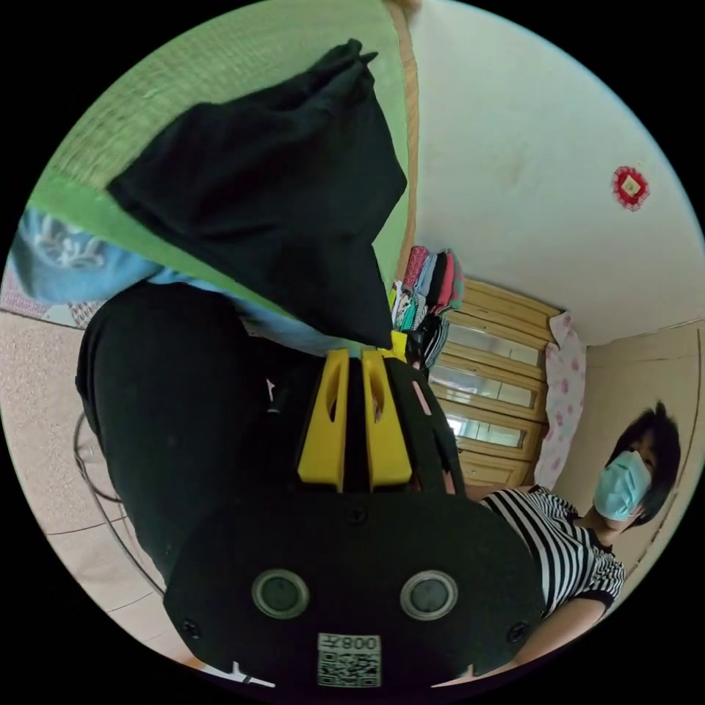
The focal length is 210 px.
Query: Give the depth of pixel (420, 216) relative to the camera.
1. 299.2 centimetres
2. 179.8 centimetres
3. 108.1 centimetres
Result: 3.
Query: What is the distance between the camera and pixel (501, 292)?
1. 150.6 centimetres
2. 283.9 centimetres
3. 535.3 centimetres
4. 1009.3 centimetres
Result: 1.
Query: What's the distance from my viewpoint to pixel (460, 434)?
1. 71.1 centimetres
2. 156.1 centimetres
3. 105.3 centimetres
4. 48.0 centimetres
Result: 2.
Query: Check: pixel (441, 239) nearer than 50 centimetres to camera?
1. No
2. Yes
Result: 1.
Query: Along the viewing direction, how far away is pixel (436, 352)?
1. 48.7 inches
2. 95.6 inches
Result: 1.
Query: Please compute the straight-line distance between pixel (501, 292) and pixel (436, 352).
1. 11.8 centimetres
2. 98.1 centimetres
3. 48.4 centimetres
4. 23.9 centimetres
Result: 2.
